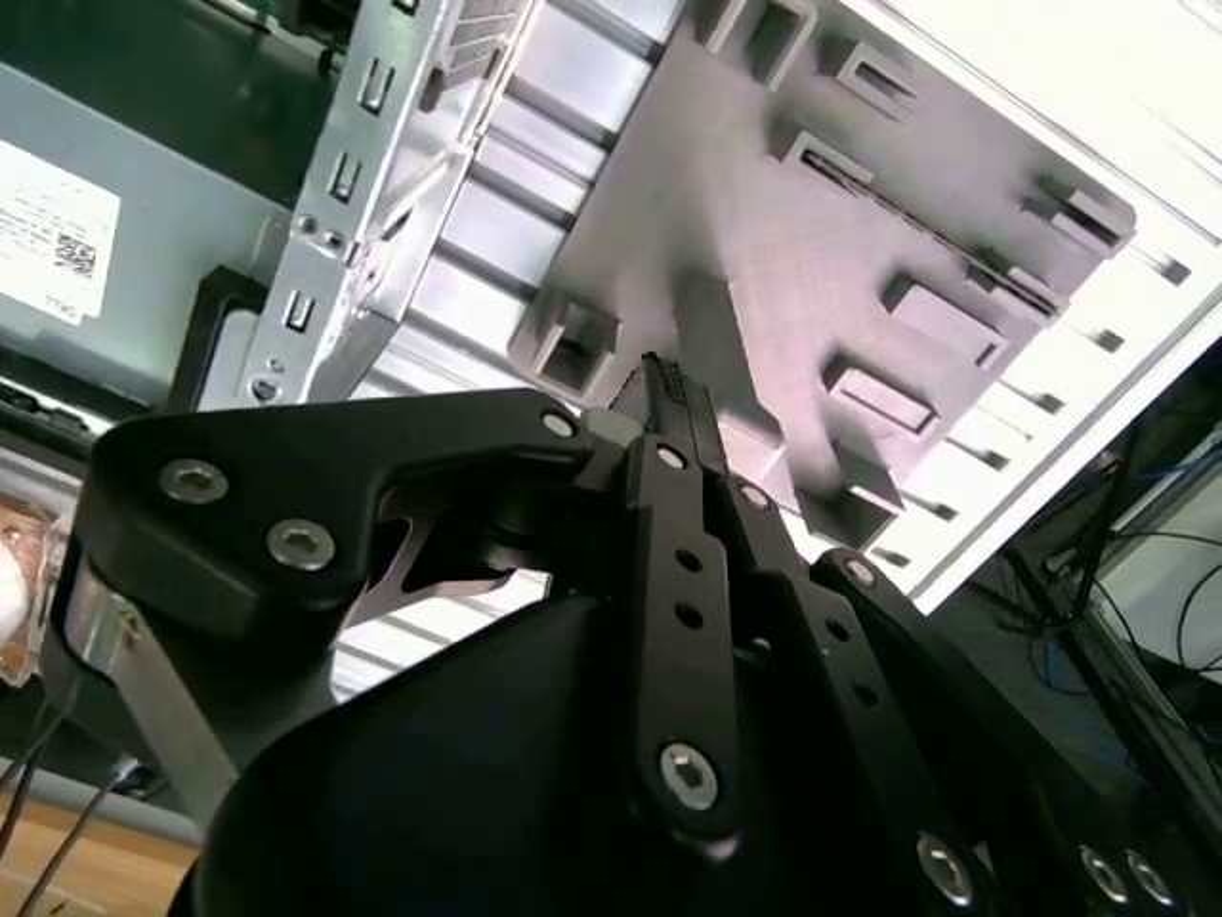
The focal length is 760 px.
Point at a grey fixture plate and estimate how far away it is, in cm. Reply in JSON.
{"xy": [697, 191], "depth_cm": 33.1}
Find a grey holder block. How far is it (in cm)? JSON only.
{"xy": [566, 339], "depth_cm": 35.6}
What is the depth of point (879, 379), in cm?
36.8
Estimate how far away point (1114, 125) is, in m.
0.32
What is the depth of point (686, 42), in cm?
30.1
